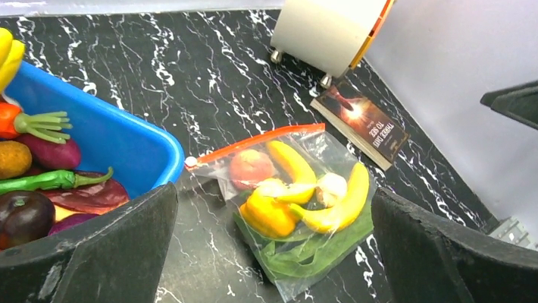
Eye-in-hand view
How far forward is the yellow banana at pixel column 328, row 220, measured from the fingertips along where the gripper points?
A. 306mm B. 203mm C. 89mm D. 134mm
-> D.
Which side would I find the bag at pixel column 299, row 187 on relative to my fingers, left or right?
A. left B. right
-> B.
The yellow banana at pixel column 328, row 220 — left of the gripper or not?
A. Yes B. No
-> B.
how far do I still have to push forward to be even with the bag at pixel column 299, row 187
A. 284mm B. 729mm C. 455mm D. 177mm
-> D.
